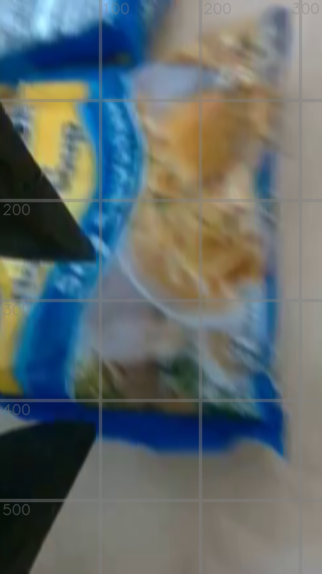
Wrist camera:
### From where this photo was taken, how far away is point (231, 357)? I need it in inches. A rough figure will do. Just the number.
4

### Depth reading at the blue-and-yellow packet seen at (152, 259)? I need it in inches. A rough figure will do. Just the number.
5

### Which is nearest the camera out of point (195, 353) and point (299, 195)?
point (195, 353)

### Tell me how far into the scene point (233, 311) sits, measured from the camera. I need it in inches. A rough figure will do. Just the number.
4

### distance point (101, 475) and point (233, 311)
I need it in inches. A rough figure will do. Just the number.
3

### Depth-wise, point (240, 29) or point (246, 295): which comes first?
point (246, 295)

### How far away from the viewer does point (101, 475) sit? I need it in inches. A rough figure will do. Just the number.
5

